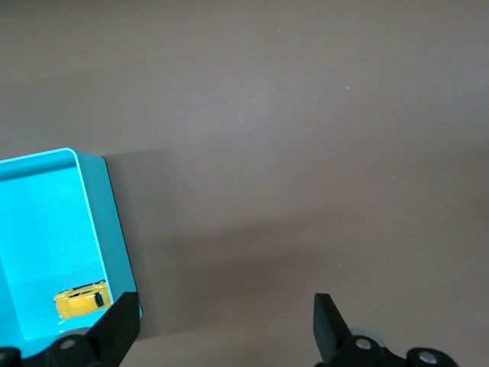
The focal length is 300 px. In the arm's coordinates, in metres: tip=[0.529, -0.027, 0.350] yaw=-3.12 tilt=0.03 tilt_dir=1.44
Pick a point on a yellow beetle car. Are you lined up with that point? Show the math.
Yellow beetle car: at (79, 301)
Where the gripper would land: (242, 198)
Offset right in the picture ≈ -0.277 m
Offset up in the picture ≈ -0.163 m
Picture right, in the arm's axes = (cos(yaw), sin(yaw)) = (cos(-3.12), sin(-3.12)) = (-1.000, -0.022)
Picture up, in the arm's axes = (-sin(yaw), cos(yaw)) = (0.022, -1.000)
Move = offset right · picture right + offset up · picture up = -0.277 · (-1.000, -0.022) + (-0.163) · (0.022, -1.000) = (0.273, 0.169) m
New position = tip + move = (0.529, -0.027) + (0.273, 0.169) = (0.802, 0.142) m
Length of the move = √(0.273² + 0.169²) = 0.321 m
Lined up (within 0.02 m)? 0.321 ≥ 0.02, so no
